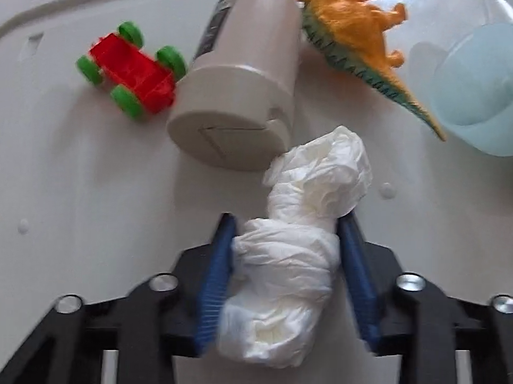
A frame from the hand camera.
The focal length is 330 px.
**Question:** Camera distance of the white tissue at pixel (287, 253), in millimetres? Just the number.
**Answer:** 94

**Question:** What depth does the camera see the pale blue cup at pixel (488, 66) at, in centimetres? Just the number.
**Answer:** 14.0

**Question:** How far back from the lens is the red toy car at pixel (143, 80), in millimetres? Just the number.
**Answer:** 147

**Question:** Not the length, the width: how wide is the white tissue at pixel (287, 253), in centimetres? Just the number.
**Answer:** 3.2

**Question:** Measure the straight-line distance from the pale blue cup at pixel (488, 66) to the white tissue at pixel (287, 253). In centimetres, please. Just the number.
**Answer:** 13.2

